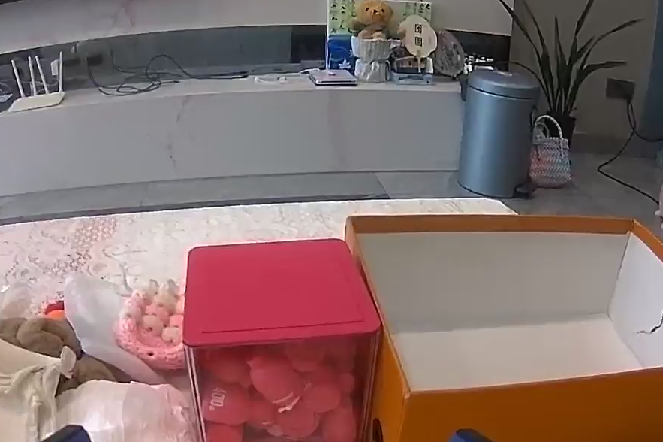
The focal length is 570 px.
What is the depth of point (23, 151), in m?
1.770
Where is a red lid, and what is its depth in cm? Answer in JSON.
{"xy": [294, 289], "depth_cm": 35.5}
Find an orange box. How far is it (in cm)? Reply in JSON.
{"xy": [570, 339], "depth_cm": 48.2}
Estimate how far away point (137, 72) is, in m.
1.900
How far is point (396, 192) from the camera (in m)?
1.766
